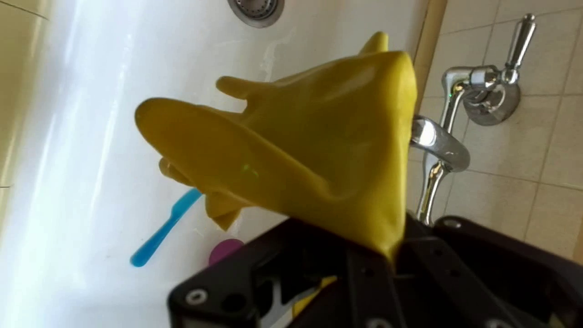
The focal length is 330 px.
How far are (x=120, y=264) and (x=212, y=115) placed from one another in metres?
0.506

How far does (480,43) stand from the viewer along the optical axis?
0.519 meters

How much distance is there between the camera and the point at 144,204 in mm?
533

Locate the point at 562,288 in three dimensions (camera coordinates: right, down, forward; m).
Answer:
(0.073, 0.034, 0.091)

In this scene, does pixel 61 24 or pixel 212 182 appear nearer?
pixel 212 182

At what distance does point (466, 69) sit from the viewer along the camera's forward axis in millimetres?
405

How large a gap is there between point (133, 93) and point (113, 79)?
32 millimetres

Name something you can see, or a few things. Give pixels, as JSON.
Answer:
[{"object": "gloves", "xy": [296, 136]}]

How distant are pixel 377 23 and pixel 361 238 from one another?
2.079 feet

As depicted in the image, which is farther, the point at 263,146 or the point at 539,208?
the point at 539,208

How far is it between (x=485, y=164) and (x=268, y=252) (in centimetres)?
46.2

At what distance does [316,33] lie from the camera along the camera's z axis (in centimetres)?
65.0

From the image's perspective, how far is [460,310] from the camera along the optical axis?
7.4cm

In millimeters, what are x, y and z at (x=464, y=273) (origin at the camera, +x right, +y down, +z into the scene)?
(45, 28, 88)

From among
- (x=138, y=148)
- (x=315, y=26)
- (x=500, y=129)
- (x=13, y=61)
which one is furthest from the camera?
(x=315, y=26)

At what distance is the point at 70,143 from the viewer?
0.458 m

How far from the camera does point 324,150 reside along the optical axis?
115mm

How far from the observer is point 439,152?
32.1 cm
